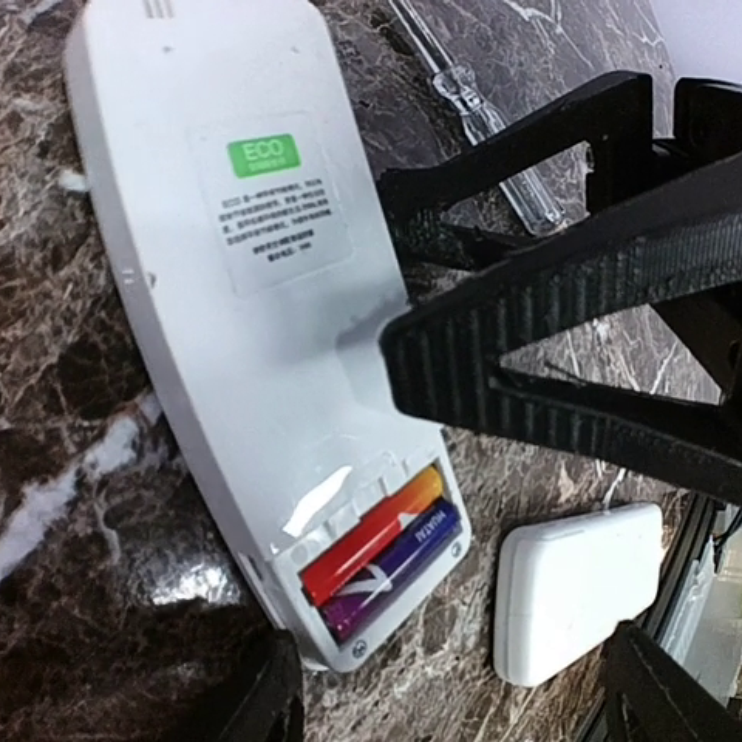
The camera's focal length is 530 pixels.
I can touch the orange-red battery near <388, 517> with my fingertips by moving 1 inch to the left, 1 inch up and 1 inch forward.
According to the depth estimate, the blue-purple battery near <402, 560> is 4 inches from the camera.
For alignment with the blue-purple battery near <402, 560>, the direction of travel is left.
